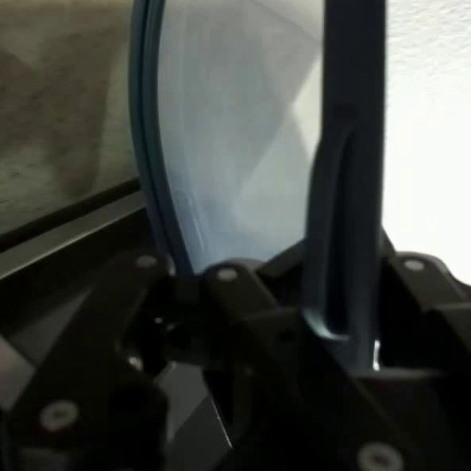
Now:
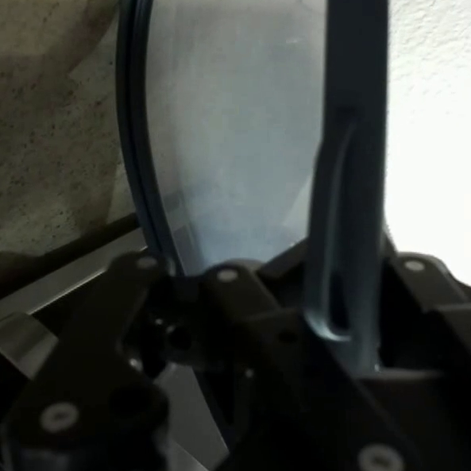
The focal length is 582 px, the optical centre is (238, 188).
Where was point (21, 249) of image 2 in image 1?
out of view
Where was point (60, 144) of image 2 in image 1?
out of view
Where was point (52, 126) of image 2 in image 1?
out of view
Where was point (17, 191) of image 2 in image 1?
out of view
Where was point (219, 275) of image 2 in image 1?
on the gripper
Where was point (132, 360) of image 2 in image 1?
on the gripper
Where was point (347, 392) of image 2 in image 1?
on the gripper
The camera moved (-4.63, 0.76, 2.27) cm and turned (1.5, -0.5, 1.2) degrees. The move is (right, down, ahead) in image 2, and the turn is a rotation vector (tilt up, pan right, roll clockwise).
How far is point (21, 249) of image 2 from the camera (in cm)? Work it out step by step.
Same point in image 1: out of view, so can't triangulate
Depth ≈ 38.6 cm
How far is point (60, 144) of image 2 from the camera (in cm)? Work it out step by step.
Same point in image 1: out of view, so can't triangulate
Depth ≈ 36.5 cm
